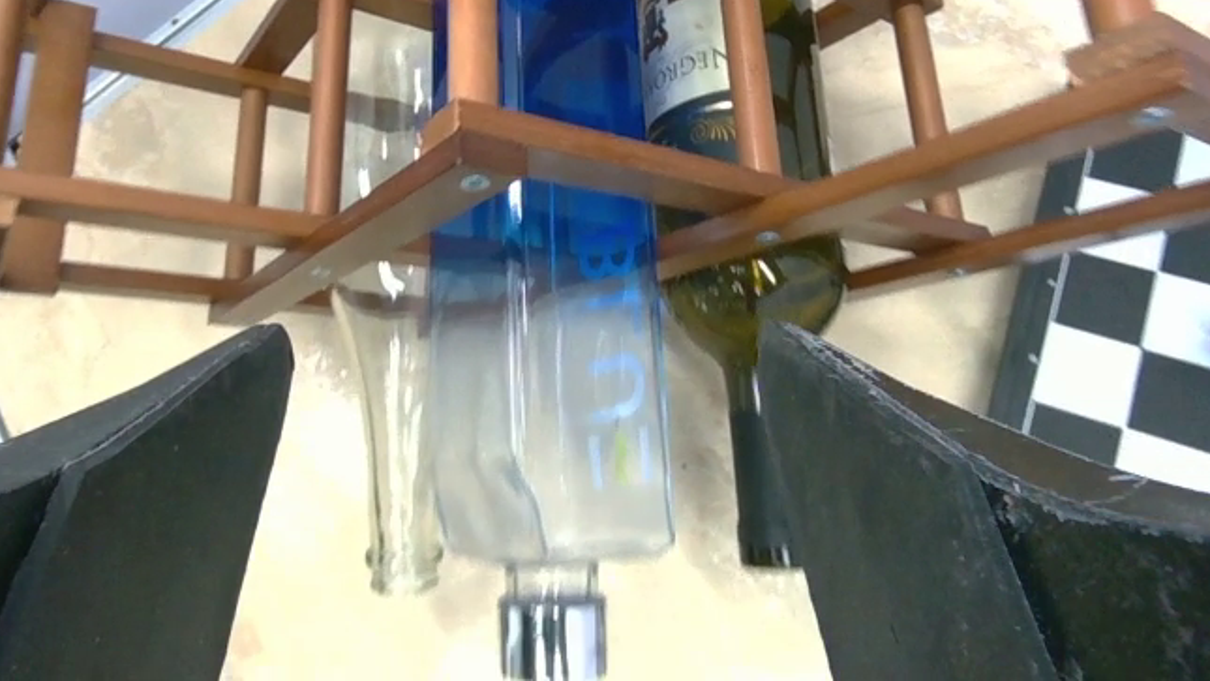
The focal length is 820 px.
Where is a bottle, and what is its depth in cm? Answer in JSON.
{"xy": [788, 278], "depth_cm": 30.5}
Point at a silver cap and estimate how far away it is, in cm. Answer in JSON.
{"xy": [552, 629], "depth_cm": 23.8}
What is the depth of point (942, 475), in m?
0.085
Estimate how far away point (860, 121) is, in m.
0.418
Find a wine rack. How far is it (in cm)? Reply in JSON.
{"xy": [1154, 79], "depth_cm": 16.3}
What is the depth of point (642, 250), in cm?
27.3
